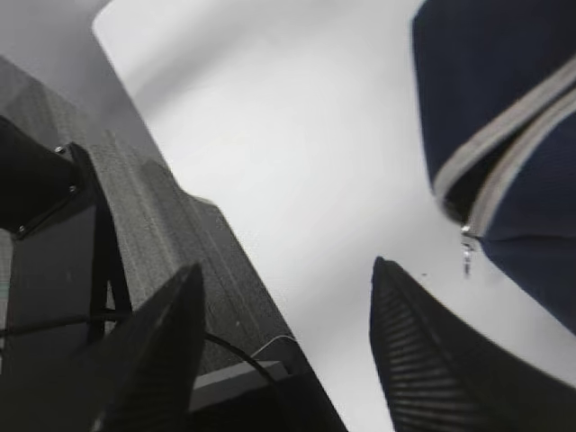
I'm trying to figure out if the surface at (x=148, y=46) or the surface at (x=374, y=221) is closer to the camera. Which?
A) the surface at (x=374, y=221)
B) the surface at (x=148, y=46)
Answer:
A)
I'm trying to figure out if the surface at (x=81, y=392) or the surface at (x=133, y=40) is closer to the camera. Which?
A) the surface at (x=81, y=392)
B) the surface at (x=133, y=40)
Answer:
A)
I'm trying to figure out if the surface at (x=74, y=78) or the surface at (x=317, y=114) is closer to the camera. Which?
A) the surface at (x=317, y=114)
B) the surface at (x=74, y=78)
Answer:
A)
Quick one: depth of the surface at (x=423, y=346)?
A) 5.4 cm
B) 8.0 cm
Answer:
B)
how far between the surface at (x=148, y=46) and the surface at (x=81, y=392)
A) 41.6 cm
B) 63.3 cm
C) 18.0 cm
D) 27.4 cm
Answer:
B)
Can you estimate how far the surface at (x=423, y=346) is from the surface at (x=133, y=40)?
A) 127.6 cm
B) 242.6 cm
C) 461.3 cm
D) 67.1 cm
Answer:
D)
